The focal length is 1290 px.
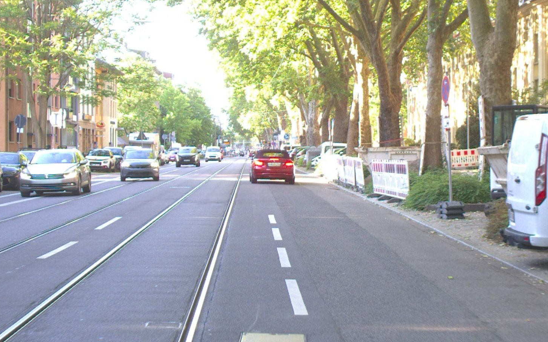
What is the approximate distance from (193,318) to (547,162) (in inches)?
248

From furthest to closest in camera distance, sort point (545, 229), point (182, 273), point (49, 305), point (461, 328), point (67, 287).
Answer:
point (545, 229), point (182, 273), point (67, 287), point (49, 305), point (461, 328)

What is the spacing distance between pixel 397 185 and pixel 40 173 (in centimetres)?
1116

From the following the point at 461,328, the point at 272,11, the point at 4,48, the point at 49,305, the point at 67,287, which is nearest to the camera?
the point at 461,328

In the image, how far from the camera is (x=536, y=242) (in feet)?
53.5

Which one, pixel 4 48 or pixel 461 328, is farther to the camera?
pixel 4 48

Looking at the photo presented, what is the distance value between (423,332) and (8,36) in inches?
2492

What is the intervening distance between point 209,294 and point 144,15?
66.7 metres

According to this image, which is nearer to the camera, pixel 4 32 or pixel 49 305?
pixel 49 305

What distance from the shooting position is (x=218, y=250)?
18.2m

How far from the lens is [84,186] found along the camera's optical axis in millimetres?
40028

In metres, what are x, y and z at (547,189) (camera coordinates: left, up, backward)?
(-3.38, -0.23, -15.98)

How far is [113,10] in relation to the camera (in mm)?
75990

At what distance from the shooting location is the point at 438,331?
35.5 feet

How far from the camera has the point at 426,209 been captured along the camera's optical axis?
29.7 m

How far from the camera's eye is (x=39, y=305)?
12.0 metres

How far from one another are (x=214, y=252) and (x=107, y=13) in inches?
2335

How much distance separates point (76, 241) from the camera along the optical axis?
64.2 ft

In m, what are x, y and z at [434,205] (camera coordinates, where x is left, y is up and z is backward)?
(-3.65, -0.79, -29.39)

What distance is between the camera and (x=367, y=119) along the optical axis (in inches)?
2927

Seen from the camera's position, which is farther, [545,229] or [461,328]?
[545,229]

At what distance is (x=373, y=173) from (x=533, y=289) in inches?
1110

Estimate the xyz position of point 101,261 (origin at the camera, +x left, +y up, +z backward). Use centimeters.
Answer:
(222, -116, -1653)
